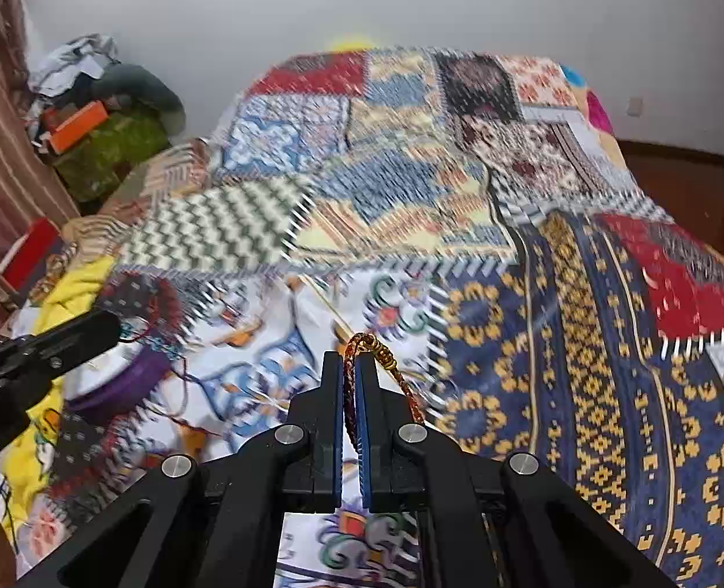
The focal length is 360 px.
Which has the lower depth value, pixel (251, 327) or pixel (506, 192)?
Pixel (251, 327).
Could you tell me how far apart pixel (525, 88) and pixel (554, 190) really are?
28.2 cm.
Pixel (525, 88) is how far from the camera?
54.8 cm.
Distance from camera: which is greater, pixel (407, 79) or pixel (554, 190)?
Pixel (407, 79).
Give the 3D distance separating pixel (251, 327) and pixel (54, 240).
115.0 cm.
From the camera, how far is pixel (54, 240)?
87.2 cm.
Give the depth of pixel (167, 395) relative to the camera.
23.3 cm.
